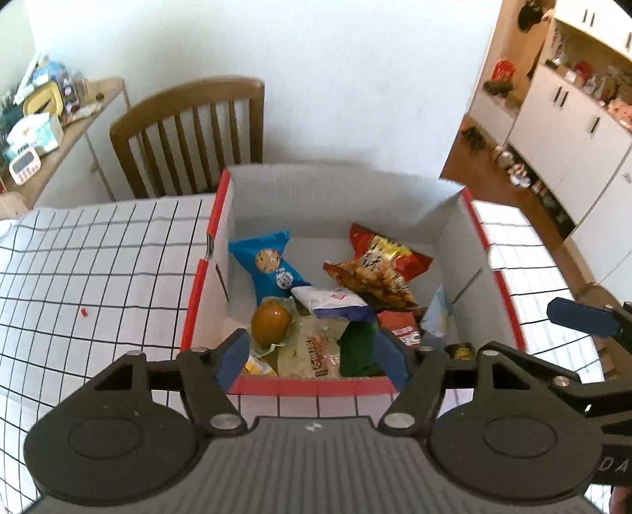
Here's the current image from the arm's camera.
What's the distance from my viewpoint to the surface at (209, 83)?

approx. 66cm

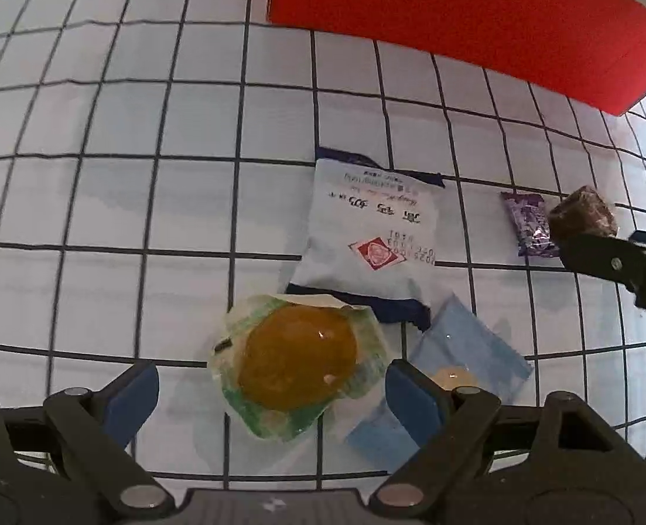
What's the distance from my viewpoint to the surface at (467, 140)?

approx. 23cm

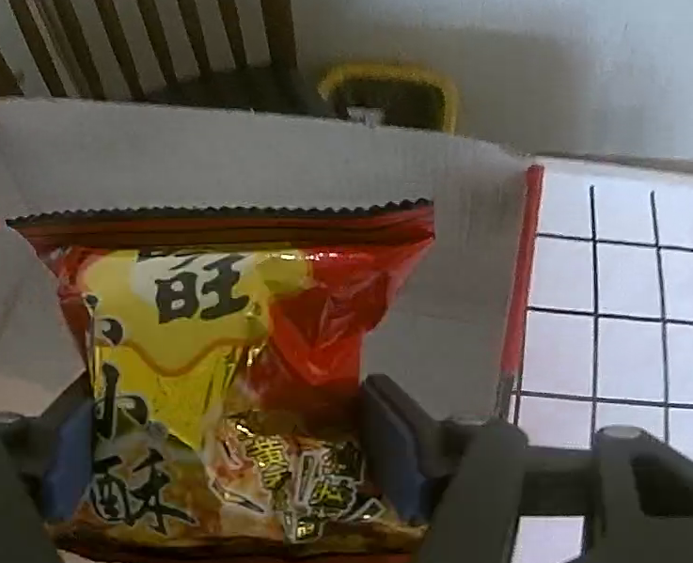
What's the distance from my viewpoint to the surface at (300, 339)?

approx. 13cm

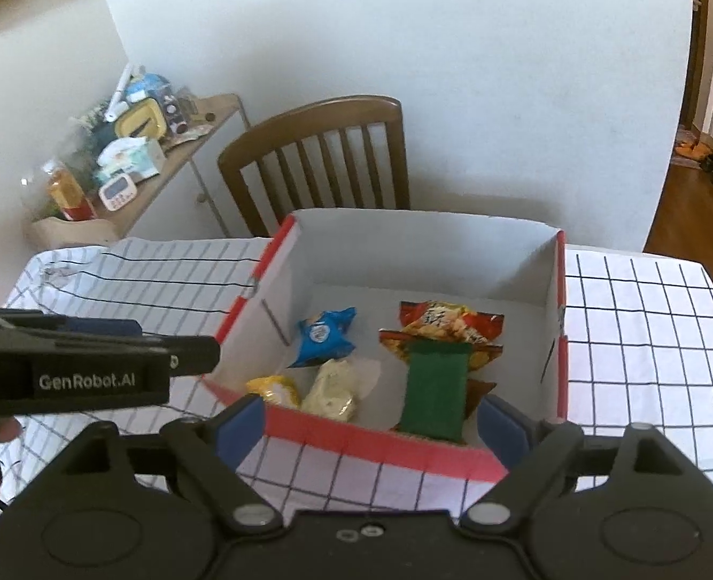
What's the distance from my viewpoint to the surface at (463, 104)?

approx. 96cm

